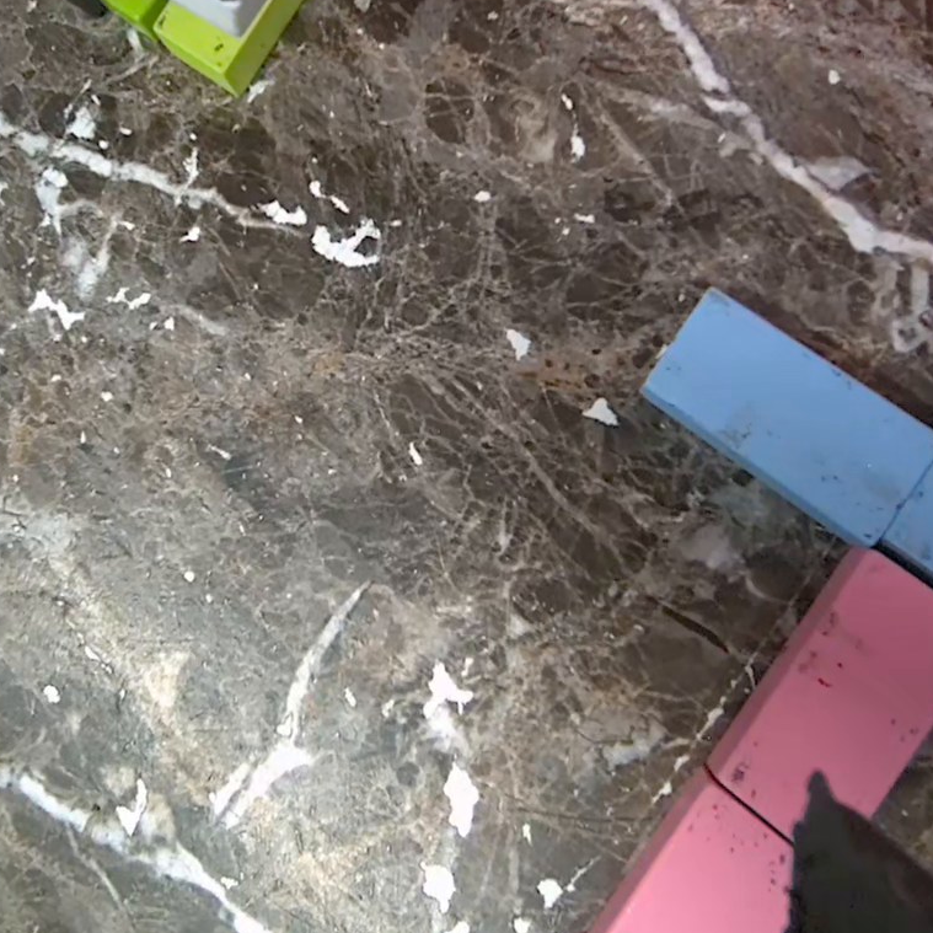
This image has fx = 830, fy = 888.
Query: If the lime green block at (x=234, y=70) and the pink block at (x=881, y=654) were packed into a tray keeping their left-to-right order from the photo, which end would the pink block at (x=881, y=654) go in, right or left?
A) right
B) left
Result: A
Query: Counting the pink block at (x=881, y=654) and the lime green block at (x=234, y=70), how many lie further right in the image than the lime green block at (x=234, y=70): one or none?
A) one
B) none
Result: A
